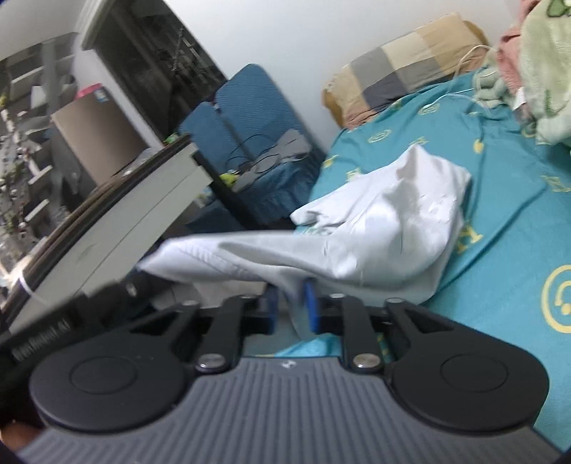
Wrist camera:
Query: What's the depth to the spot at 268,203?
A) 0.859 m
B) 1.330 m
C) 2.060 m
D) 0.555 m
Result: B
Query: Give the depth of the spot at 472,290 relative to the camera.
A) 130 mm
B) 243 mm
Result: B
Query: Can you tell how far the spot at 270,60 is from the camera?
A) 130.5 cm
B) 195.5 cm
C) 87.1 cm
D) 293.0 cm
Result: A
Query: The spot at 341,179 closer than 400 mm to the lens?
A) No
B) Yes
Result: A
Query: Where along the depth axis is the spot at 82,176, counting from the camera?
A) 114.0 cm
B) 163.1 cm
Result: B
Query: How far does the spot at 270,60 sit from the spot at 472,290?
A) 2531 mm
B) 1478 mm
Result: B
